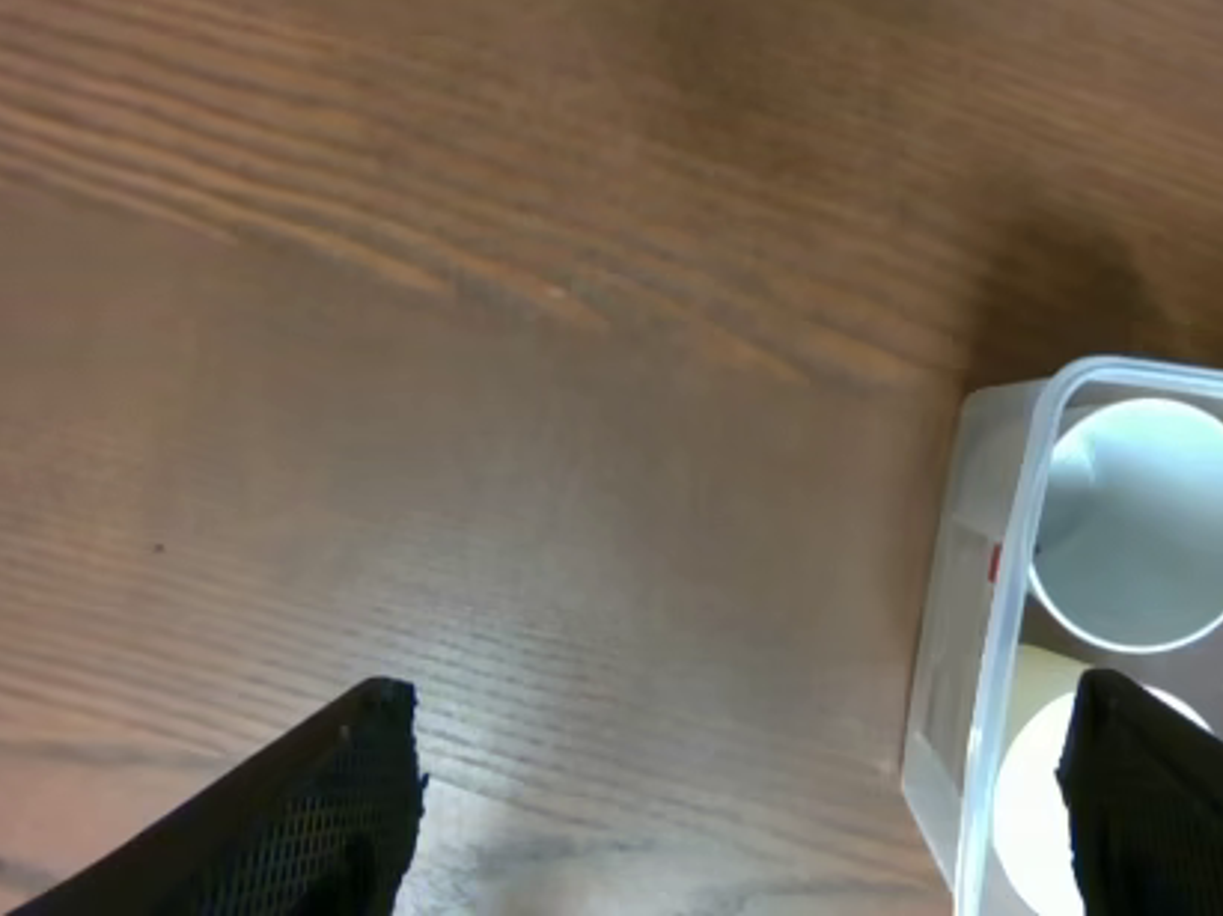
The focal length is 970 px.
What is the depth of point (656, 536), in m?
0.36
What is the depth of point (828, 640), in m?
0.37
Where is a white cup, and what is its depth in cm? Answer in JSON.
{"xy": [1153, 527], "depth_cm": 33.3}
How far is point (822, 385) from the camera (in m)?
0.37
